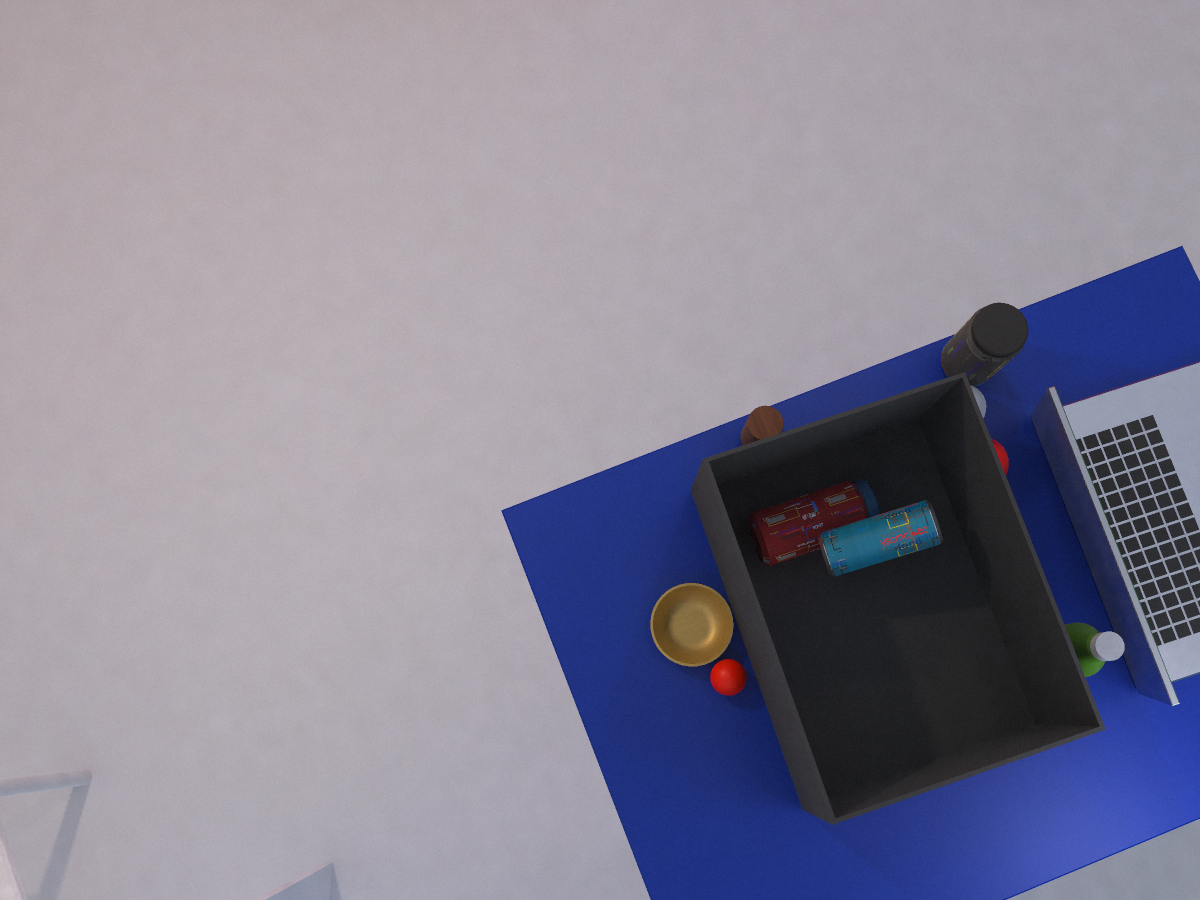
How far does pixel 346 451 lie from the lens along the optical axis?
8.534ft

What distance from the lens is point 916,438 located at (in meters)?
1.712

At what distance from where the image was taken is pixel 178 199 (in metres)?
2.694

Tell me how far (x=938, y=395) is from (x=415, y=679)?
1.281 m

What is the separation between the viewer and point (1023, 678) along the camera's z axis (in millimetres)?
1636

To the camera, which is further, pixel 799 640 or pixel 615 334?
pixel 615 334

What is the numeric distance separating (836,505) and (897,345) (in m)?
1.078

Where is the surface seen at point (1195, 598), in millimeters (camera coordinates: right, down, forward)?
(713, 178, 1665)

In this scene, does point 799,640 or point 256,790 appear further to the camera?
point 256,790

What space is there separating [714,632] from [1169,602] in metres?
0.545

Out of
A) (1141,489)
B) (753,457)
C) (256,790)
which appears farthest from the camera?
(256,790)

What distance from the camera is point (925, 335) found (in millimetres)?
2638

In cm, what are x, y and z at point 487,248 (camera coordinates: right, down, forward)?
(-21.6, -38.7, 267.3)

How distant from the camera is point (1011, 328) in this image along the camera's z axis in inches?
62.30

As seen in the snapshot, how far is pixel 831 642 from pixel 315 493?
1.233 meters

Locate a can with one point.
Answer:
(880, 538)

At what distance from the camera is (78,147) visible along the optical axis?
106.87 inches

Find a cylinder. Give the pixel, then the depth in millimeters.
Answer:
[761, 424], 1629 millimeters

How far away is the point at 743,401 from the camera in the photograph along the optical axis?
261.6 cm
